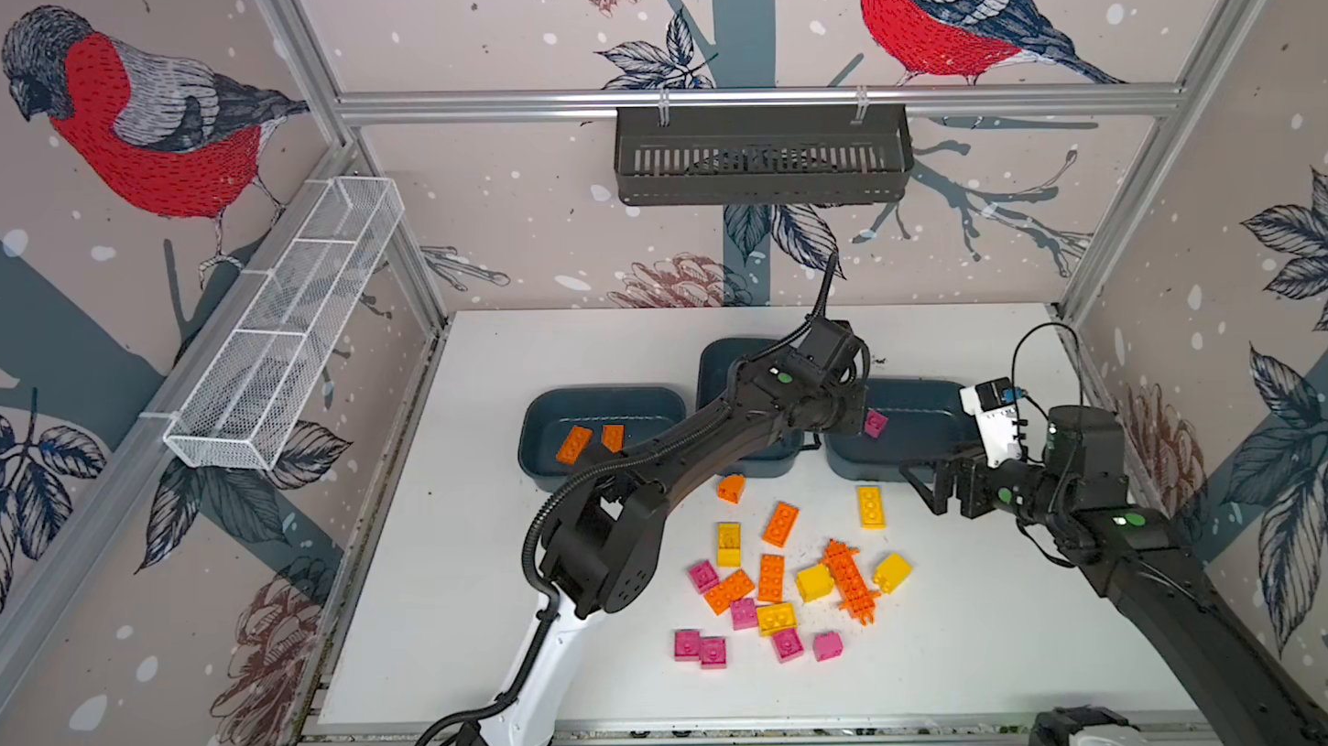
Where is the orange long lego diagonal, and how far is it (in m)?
(737, 585), 0.897 m
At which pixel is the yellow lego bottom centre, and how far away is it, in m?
(775, 618), 0.871 m
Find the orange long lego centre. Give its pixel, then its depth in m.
(771, 564), 0.922 m
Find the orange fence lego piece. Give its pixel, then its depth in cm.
(859, 597), 88.1 cm
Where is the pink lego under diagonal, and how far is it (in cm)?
(744, 610), 87.2 cm
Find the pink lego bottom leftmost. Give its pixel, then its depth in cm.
(687, 644), 84.3 cm
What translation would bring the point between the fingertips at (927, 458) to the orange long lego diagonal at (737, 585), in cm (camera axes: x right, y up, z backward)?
-23.1, -18.2, -8.0
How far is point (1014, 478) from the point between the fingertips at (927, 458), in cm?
13.0
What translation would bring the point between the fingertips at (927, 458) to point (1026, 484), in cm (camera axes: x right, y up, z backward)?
6.1, -1.0, 13.2
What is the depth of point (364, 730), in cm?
81.3
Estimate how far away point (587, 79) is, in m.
0.955
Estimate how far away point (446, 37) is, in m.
0.924
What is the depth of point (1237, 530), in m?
0.875
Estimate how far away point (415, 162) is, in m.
1.060
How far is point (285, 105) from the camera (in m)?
0.893
